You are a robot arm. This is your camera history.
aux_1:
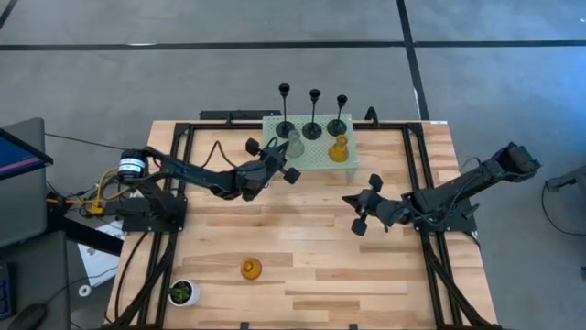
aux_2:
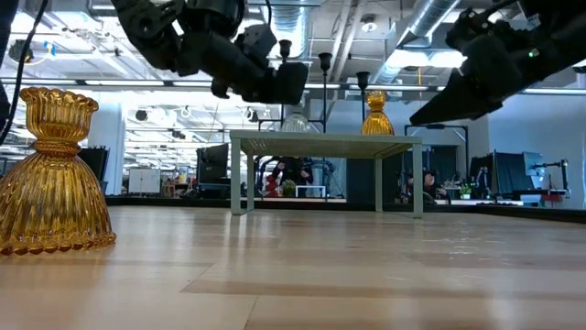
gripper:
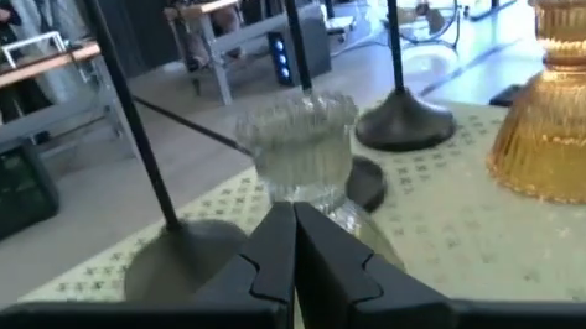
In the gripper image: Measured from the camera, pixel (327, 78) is 3.6 metres away.
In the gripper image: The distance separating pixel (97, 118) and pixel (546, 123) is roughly 3.4 metres.
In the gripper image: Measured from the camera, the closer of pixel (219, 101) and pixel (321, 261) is pixel (321, 261).
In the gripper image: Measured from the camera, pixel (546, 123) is 0.2 metres away.
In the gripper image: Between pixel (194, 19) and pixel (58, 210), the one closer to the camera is pixel (58, 210).
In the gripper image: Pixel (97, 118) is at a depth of 3.1 metres.
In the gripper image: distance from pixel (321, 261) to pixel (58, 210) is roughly 2.8 metres
